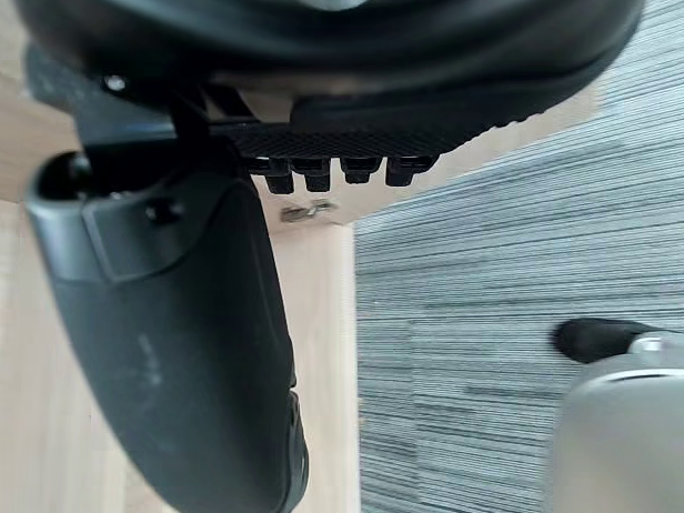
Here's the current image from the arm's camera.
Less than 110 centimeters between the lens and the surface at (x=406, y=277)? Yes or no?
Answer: yes
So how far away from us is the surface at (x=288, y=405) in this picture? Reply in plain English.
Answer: Relative to the camera, the surface at (x=288, y=405) sits at a depth of 8.0 centimeters.
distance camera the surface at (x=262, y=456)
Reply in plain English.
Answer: The surface at (x=262, y=456) has a depth from the camera of 7.3 centimeters.
